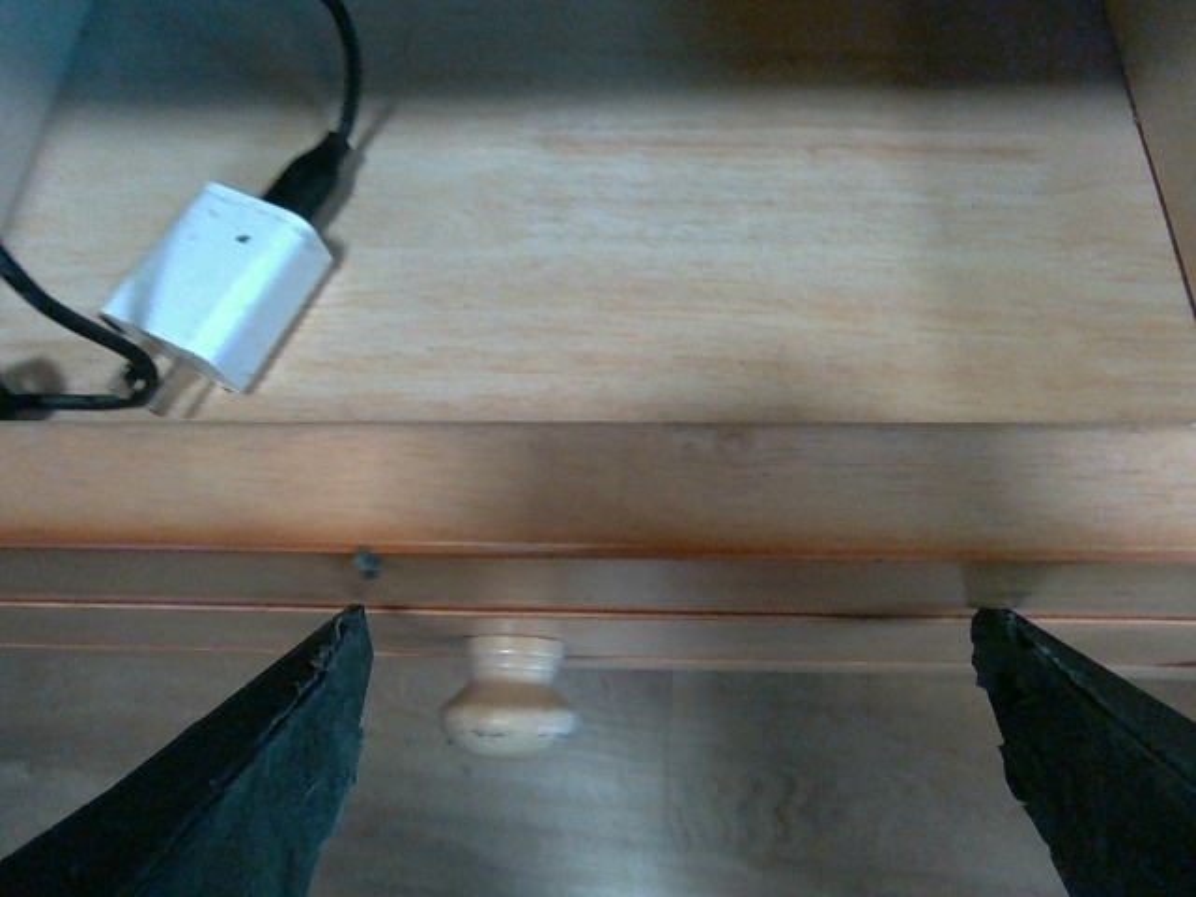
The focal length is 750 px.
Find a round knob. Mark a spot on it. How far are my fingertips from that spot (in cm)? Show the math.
Where the fingertips would meet: at (657, 624), depth ≈ 10.0 cm
Round knob: at (511, 688), depth ≈ 11.3 cm
Forward = object depth - fingertip depth = 11.3 - 10.0 = 1.3 cm
Right of the fingertips ≈ -2.1 cm
Down from the fingertips ≈ 1.3 cm
Distance = √(forward² + right² + down²) = √(1.3² + (-2.1)² + 1.3²) = 2.8 cm
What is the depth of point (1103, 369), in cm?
18.7
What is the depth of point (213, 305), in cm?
17.5
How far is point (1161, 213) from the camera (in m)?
0.20
